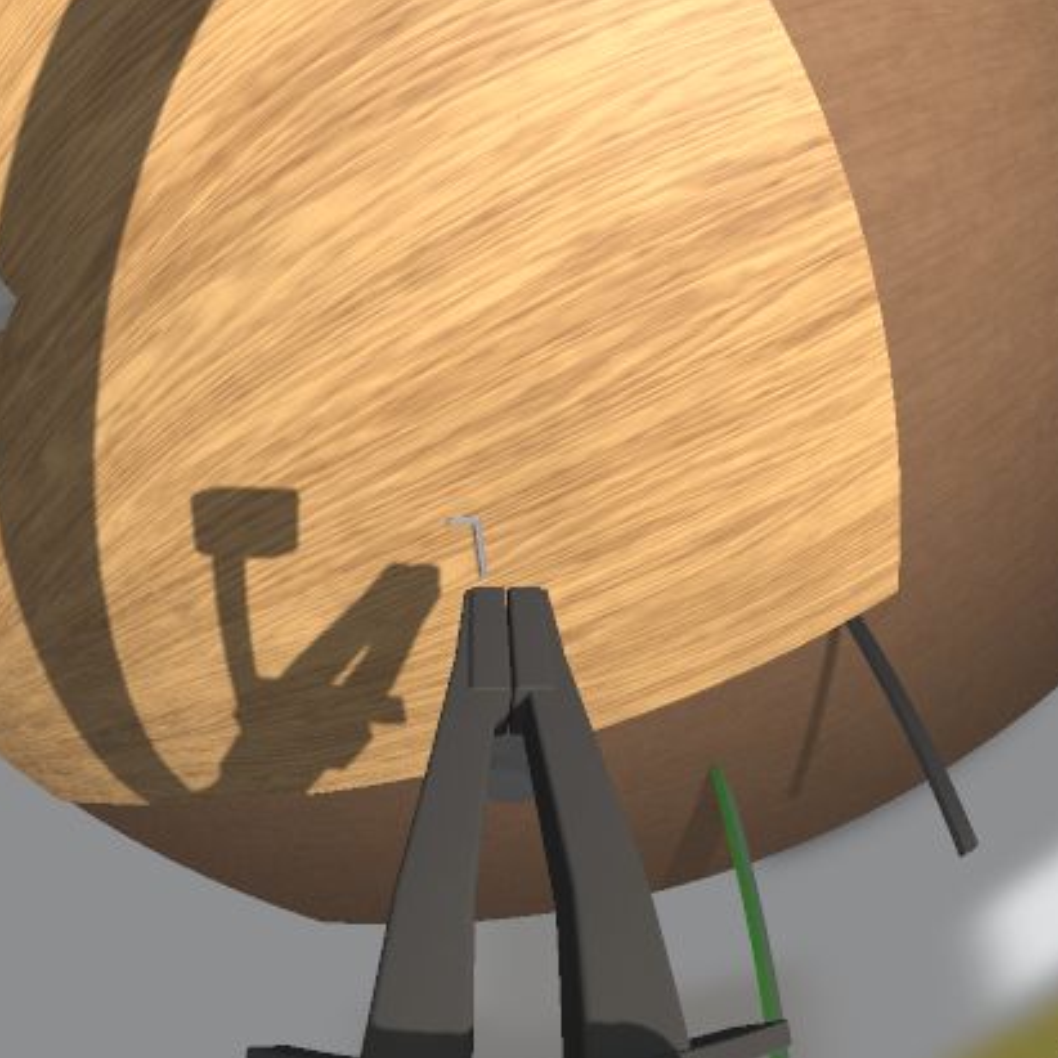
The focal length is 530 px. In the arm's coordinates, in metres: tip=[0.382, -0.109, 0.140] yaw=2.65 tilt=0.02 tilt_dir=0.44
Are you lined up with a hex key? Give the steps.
Hex key: pixel (477, 536)
Where the gripper would land: (497, 469)
Gap right in the image ≈ -0.008 m
Gap up in the image ≈ -0.032 m
Image right, in the arm's axes = (cos(yaw), sin(yaw)) = (cos(2.65), sin(2.65)) = (-0.882, 0.472)
Image up, in the arm's axes = (-sin(yaw), cos(yaw)) = (-0.472, -0.882)
Move = gap right × image right + gap up × image up = -0.008 × (-0.882, 0.472) + (-0.032) × (-0.472, -0.882) = (0.022, 0.024) m
Target = tip + move = (0.382, -0.109) + (0.022, 0.024) = (0.404, -0.085) m
Distance to move = √(0.022² + 0.024²) = 0.033 m
Lined up (within 0.02 m)? 0.033 ≥ 0.02, so no
